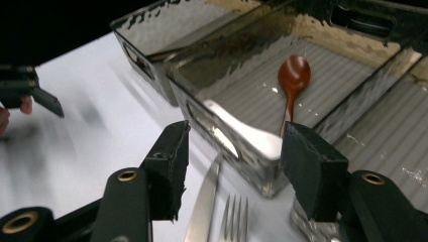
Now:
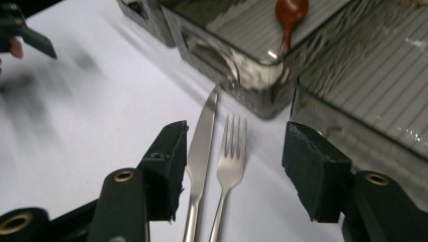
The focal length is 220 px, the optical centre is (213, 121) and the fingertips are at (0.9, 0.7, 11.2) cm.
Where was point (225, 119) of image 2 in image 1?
[226, 196]
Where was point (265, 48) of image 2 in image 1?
[268, 115]
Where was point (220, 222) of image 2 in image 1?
out of view
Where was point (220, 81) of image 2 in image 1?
[222, 151]
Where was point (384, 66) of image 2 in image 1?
[383, 148]
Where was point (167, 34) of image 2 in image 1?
[171, 96]
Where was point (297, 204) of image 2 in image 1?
out of view
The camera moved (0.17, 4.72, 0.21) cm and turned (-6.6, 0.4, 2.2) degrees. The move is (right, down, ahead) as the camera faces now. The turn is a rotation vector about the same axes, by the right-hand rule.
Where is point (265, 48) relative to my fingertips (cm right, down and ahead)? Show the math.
Same point in image 1: (268, 115)
Lens distortion: small
Corrected for the turn = (268, 115) rotated by (6.6, -0.4, -2.2) degrees = (266, 87)
Parallax in y = 87 - 48 = 39 px
Pixels from centre = 87 - 121 = -34 px
Depth = (focal length * move down - pixels from centre * move ahead) / parallax = (220 * 4.72 - (-34) * 0.21) / 39 = (1038.4 - (-7.14)) / 39 = 1045.54 / 39 = 26.8 cm
Right of the camera = (x - centre x) * depth / focal length = (265 - 213) * 26.8 / 220 = 6.3 cm
Down from the camera = (y - centre y) * depth / focal length = (48 - 121) * 26.8 / 220 = -8.9 cm
Offset = (right, down, depth) - fingertips = (6.3, -8.9, 26.8) - (0.9, 0.7, 11.2) = (5.4, -9.6, 15.6) cm
Between the fingers? no
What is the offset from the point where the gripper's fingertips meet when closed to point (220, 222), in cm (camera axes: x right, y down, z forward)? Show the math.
Same point in image 1: out of view, so can't triangulate
Depth by eye: about 17.2 cm
Right of the camera = (x - centre x) * depth / focal length = (220 - 213) * 17.2 / 220 = 0.5 cm
Down from the camera = (y - centre y) * depth / focal length = (222 - 121) * 17.2 / 220 = 7.9 cm
Offset = (right, down, depth) - fingertips = (0.5, 7.9, 17.2) - (0.9, 0.7, 11.2) = (-0.4, 7.2, 6.0) cm
Between the fingers? no
